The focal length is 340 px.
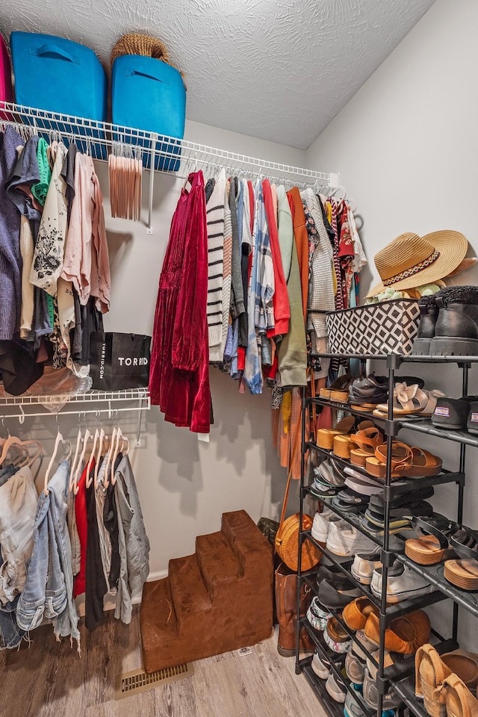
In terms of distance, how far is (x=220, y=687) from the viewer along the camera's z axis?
4.58ft

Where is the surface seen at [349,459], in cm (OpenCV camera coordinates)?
(41, 38, 127)

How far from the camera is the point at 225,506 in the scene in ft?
6.57

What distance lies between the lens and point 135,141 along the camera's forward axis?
148 cm

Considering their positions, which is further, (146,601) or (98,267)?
(146,601)

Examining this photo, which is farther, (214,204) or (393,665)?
(214,204)

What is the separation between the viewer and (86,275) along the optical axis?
1269mm

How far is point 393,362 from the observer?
3.30 feet

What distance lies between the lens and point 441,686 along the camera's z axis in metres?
0.87

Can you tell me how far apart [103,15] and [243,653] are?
108 inches

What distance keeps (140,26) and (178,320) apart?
3.92 feet

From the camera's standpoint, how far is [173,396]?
144cm

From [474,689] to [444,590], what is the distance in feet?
1.10

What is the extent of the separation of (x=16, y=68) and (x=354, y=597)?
2.40m

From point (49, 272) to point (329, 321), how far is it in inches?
42.7

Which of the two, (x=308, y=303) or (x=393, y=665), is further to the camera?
(x=308, y=303)

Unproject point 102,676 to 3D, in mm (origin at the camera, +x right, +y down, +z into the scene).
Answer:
(-572, 1334, 1426)

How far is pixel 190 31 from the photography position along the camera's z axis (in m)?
1.37

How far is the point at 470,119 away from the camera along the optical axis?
1115 mm

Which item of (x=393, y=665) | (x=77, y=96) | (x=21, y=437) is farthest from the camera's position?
(x=21, y=437)

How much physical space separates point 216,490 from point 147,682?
0.85 meters

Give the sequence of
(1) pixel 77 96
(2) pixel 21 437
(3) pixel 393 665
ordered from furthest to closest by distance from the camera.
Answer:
(2) pixel 21 437
(1) pixel 77 96
(3) pixel 393 665

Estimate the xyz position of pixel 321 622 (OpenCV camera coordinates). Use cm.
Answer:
(34, 108, 139)
